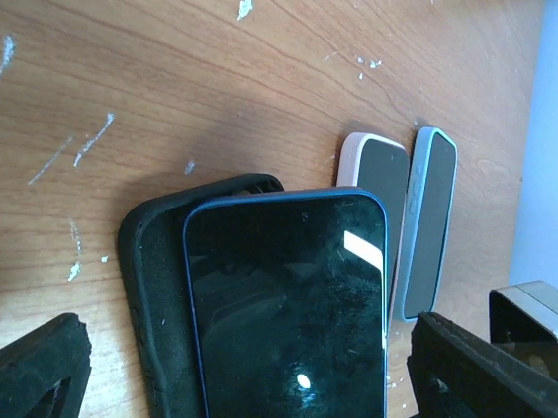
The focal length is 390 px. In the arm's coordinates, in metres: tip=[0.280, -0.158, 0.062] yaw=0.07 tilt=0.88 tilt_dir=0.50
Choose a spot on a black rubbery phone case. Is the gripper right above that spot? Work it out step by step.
Black rubbery phone case: pixel (150, 249)
Spot straight below the gripper: (146, 294)
Error right in the image: about 0.002 m
Error up in the image: about 0.014 m
Image right, in the arm's axes = (cos(yaw), sin(yaw)) = (cos(0.07), sin(0.07)) = (0.998, 0.070)
Image up, in the arm's axes = (-sin(yaw), cos(yaw)) = (-0.070, 0.998)
Move = error right * image right + error up * image up = 0.002 * (0.998, 0.070) + 0.014 * (-0.070, 0.998) = (0.001, 0.014) m
Target = tip + move = (0.280, -0.158) + (0.001, 0.014) = (0.281, -0.144) m
Distance to move = sqrt(0.001^2 + 0.014^2) = 0.014 m
Lined up (within 0.02 m)? 0.014 < 0.02, so yes
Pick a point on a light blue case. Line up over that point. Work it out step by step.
Light blue case: pixel (425, 135)
Spot straight below the gripper: (146, 294)
Error right in the image: about 0.241 m
Error up in the image: about 0.058 m
Image right, in the arm's axes = (cos(yaw), sin(yaw)) = (cos(0.07), sin(0.07)) = (0.998, 0.070)
Image up, in the arm's axes = (-sin(yaw), cos(yaw)) = (-0.070, 0.998)
Move = error right * image right + error up * image up = 0.241 * (0.998, 0.070) + 0.058 * (-0.070, 0.998) = (0.236, 0.075) m
Target = tip + move = (0.280, -0.158) + (0.236, 0.075) = (0.516, -0.083) m
Distance to move = sqrt(0.236^2 + 0.075^2) = 0.248 m
Lined up before the move (within 0.02 m)? 0.248 >= 0.02, so no
